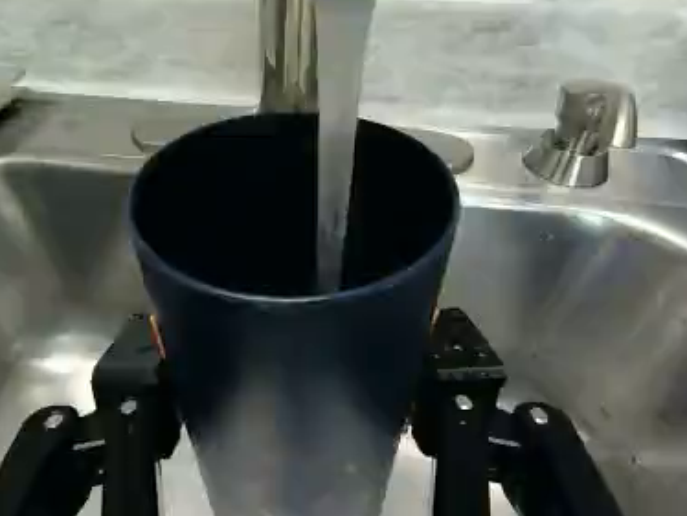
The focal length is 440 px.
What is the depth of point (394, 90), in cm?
37.8
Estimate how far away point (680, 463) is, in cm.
26.7
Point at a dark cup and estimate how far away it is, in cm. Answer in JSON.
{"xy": [225, 219], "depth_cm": 13.8}
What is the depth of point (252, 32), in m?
0.37
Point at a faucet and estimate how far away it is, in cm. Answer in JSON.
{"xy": [596, 109], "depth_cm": 27.0}
